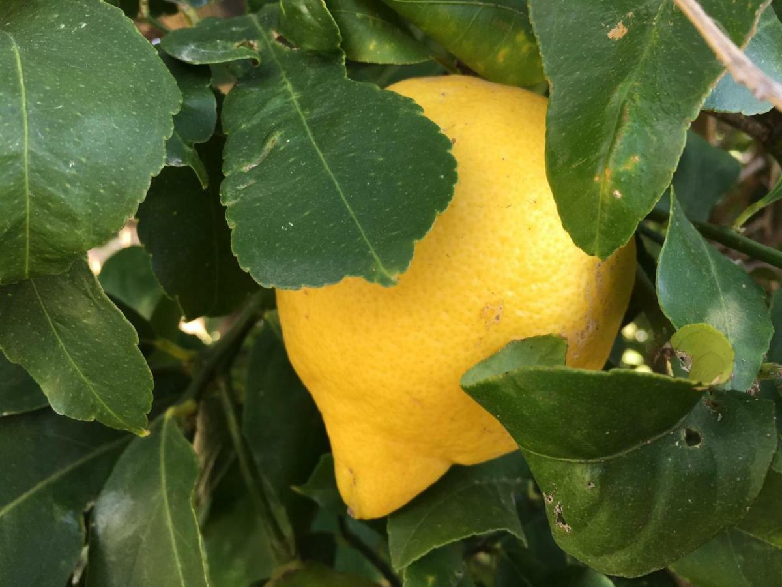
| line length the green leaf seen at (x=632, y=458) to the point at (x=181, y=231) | 5.3 inches |
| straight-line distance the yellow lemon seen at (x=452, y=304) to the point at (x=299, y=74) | 2.6 inches |
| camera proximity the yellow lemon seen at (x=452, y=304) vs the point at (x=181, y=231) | the yellow lemon seen at (x=452, y=304) |
